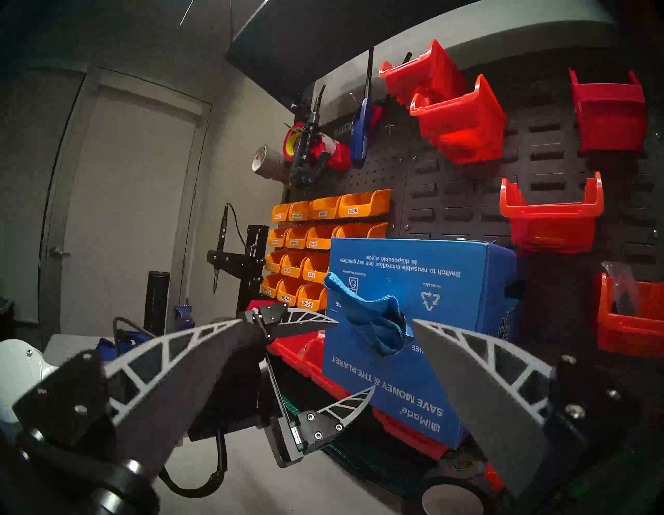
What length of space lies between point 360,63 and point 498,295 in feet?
3.21

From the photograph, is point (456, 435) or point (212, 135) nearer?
point (456, 435)

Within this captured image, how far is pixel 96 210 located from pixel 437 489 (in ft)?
7.80

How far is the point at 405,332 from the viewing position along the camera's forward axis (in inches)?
9.20

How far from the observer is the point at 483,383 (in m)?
0.07

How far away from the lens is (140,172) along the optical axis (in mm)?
1802

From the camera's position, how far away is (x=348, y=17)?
54.1 centimetres

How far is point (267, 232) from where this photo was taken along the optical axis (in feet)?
2.32

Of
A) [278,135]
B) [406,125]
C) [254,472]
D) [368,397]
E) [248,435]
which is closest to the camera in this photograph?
[368,397]

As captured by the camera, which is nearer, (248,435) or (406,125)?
(248,435)

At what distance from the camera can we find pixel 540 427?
0.04m

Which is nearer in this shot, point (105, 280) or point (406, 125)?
point (406, 125)

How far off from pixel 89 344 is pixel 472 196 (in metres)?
0.92

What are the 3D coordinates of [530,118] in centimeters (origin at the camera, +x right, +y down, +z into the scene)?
(34.1, -23.0, 35.7)

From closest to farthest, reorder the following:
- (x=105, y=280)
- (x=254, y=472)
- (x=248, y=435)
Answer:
(x=254, y=472) < (x=248, y=435) < (x=105, y=280)

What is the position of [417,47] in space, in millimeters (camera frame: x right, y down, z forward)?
(273, -630, 672)

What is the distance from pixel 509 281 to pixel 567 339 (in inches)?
7.68

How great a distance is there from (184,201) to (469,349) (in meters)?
2.41

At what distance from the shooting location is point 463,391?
0.241 feet

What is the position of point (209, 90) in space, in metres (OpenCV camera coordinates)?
(-1.064, -1.486, 2.076)

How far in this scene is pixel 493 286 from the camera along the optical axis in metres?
0.20

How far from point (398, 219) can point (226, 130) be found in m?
1.87

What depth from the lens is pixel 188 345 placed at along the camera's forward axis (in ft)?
0.25
